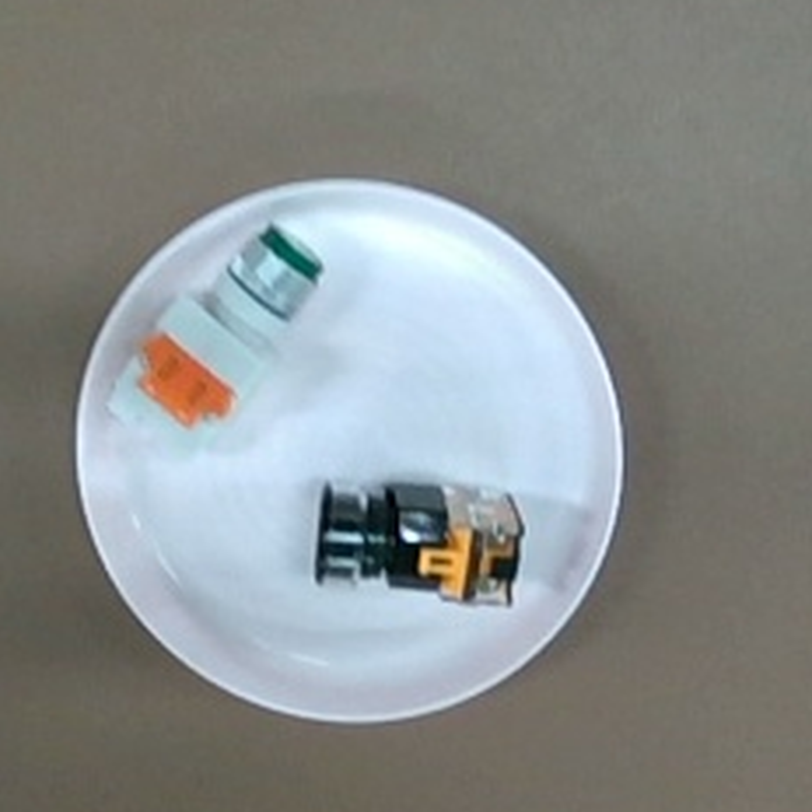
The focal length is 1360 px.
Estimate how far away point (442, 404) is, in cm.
46.6
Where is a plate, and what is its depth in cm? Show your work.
Pixel: (435, 358)
Edge pixels: (155, 257), (544, 645)
Apparent size = sqrt((544 - 155)**2 + (645 - 257)**2) = 549 px
Real size ~ 18.5 cm
Distance = focal length * real size / apparent size = 1360 * 18.5 / 549 = 45.8 cm
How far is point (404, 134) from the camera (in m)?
0.448
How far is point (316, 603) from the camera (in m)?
0.484
